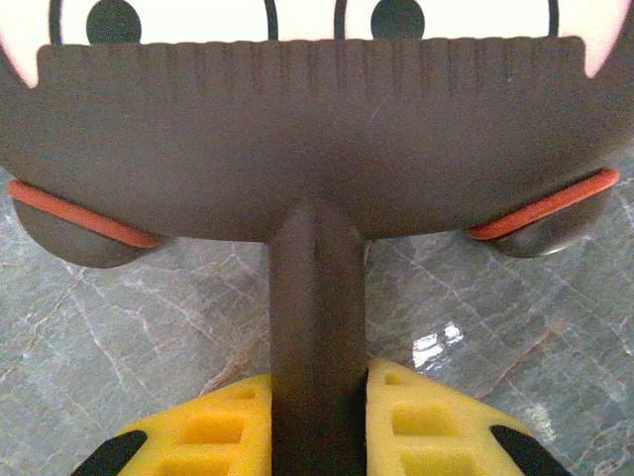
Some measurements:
### What is the depth value of the small brush at [317, 138] (millimeters)? Number only.
67

### Taking the point at [401, 194] as the reference, how far behind it is the point at [597, 353] in depth (millimeters)? Number only.
24

### which is nearer, the point at [528, 18] or the point at [193, 285]
point at [528, 18]

